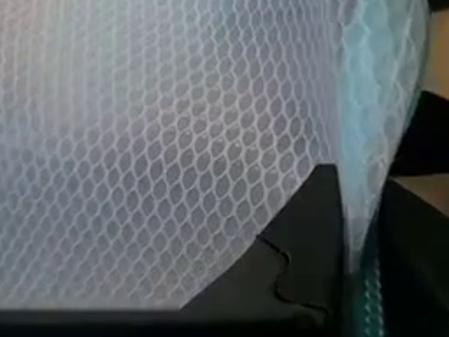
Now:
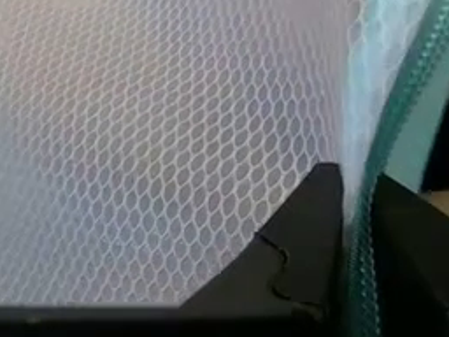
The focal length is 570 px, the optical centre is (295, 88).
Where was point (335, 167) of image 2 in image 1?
on the gripper
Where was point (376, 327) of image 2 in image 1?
on the gripper
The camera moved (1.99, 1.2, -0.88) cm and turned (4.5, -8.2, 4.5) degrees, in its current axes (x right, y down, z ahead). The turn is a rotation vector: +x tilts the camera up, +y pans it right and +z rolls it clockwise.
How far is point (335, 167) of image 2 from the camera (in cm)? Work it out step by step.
Same point in image 1: it moves with the camera, so can't triangulate
Depth ≈ 10.3 cm
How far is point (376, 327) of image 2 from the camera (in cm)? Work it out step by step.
Same point in image 1: it moves with the camera, so can't triangulate
Depth ≈ 8.3 cm
